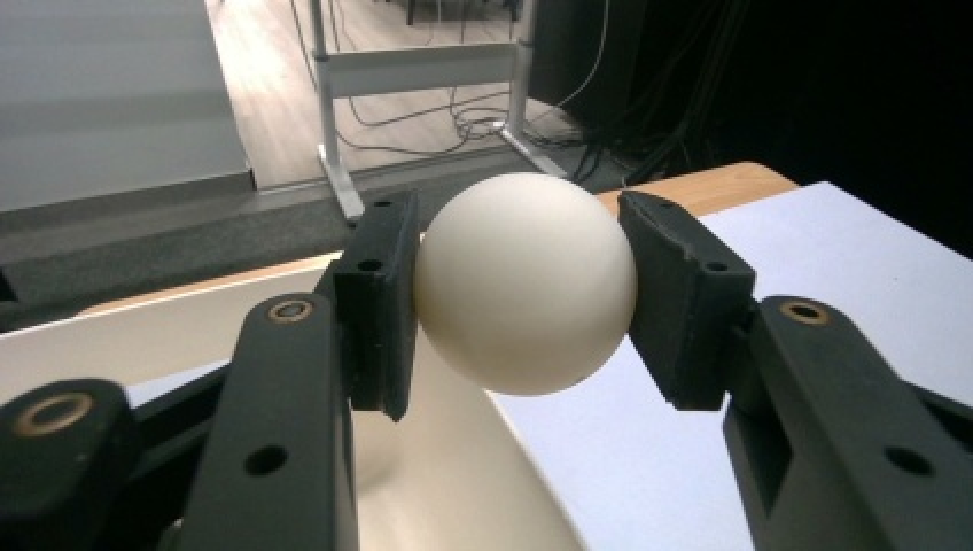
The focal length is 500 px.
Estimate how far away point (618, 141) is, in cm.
201.7
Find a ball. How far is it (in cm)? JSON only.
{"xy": [524, 260], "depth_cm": 9.4}
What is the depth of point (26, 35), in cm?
125.8
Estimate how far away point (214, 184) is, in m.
1.647
